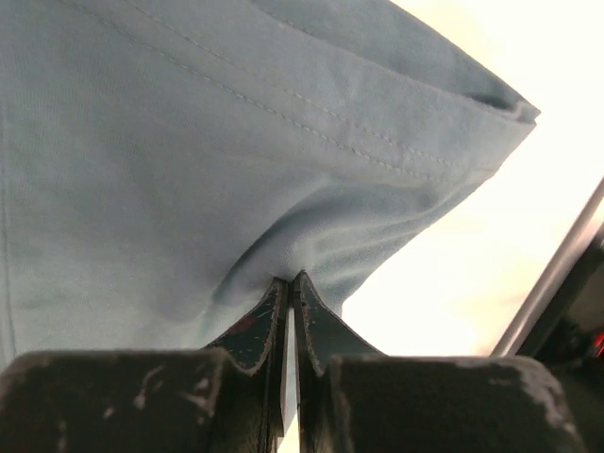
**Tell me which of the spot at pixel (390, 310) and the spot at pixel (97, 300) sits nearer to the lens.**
spot at pixel (97, 300)

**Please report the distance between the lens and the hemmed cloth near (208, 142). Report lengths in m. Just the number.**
0.124

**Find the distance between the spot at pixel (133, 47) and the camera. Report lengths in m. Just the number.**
0.109

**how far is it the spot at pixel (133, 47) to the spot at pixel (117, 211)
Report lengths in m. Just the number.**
0.057

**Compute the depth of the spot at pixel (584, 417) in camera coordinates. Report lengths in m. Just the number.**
0.199

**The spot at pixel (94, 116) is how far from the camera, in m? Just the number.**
0.117

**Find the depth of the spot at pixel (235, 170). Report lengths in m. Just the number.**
0.130

